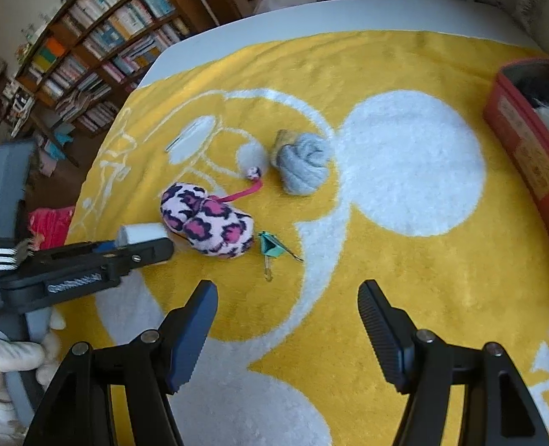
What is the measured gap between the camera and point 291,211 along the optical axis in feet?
0.694

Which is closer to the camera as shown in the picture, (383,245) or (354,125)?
(383,245)

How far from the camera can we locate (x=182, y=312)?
9.2 cm

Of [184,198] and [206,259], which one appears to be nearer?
[184,198]

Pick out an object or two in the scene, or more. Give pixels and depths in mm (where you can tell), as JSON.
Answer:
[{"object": "red container", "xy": [545, 199]}, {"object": "green binder clip", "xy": [272, 247], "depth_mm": 193}]

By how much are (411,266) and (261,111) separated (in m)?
0.218

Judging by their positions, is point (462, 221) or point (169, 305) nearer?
point (462, 221)

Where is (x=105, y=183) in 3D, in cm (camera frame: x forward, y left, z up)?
(33.6, 26.0, 5.9)

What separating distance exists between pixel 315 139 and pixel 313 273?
10.2 centimetres

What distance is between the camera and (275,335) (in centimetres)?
17.9

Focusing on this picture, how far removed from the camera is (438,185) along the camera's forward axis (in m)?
0.175

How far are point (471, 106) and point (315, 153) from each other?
0.177 metres

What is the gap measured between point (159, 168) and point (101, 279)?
0.200m

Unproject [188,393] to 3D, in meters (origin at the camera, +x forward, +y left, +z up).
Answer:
(0.180, 0.076, -0.147)

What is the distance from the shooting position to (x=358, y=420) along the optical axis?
134 millimetres

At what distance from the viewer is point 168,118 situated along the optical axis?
1.090 ft

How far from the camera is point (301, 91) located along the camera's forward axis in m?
0.262

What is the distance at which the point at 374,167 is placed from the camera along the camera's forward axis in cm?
20.0
